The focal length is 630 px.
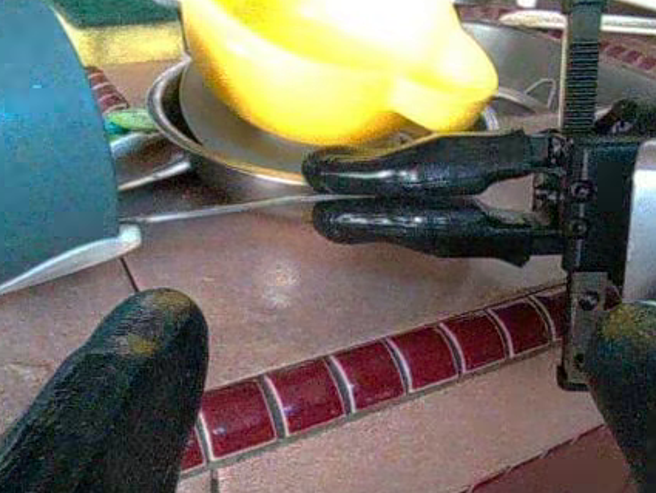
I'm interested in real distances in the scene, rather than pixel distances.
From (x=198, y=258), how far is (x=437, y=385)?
3.54 inches

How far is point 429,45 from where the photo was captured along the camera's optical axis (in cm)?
25.7

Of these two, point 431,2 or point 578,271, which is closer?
point 578,271

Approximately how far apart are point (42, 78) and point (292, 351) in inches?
3.76

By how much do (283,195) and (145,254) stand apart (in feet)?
0.167

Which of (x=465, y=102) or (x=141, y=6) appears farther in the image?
(x=141, y=6)

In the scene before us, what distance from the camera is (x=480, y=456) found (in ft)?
0.716

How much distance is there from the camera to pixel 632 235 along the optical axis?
0.139m

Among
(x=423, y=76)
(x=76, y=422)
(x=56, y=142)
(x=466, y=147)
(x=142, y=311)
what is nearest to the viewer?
(x=76, y=422)

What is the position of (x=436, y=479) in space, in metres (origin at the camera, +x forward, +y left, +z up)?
(0.212, -0.038, -0.081)

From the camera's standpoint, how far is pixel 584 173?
0.516 ft

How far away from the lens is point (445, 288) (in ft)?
0.691

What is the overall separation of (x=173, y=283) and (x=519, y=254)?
108 millimetres

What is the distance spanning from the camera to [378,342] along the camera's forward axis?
0.185 m

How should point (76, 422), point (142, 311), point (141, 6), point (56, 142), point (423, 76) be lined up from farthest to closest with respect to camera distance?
point (141, 6) → point (423, 76) → point (56, 142) → point (142, 311) → point (76, 422)

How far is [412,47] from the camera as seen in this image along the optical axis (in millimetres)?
261

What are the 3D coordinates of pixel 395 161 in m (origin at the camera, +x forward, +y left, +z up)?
(0.185, -0.020, 0.025)

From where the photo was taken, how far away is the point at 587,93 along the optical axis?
0.190m

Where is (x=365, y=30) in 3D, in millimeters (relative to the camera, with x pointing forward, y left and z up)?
(274, -16, 93)

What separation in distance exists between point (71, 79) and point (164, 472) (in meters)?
0.117

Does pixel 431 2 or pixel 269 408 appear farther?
pixel 431 2

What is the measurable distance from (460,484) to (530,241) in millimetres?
99

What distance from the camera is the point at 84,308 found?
7.31 inches
